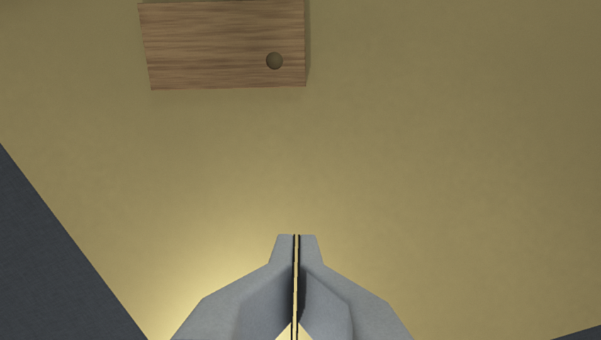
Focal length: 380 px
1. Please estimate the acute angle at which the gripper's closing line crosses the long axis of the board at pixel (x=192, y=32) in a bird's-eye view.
About 3°.
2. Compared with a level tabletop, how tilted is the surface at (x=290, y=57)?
About 0°.
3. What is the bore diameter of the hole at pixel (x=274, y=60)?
About 10 millimeters.
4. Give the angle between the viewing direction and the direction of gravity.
About 21°.
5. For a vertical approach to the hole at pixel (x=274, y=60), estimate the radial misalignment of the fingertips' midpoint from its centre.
About 64 millimeters.
